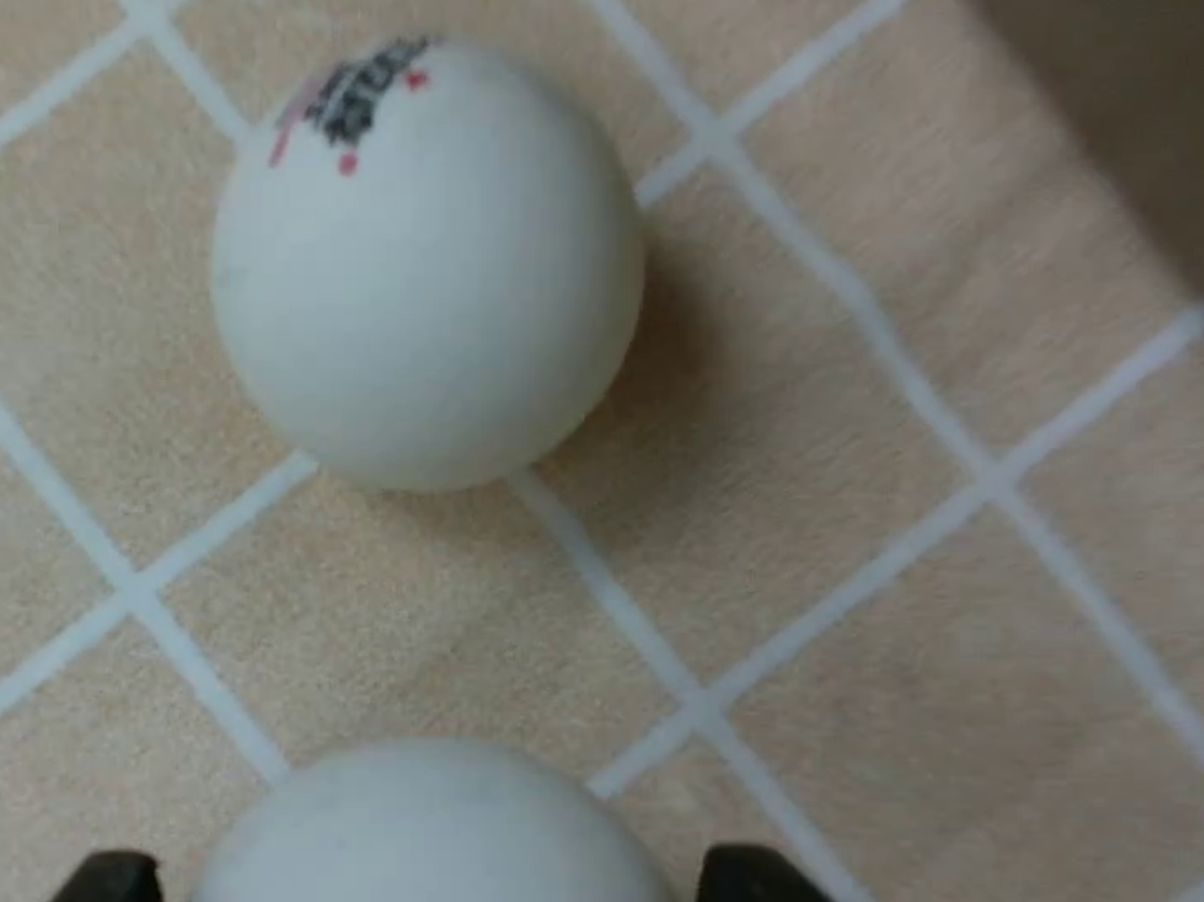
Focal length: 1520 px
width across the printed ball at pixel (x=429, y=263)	39 mm.
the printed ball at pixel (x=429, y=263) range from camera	125 mm.
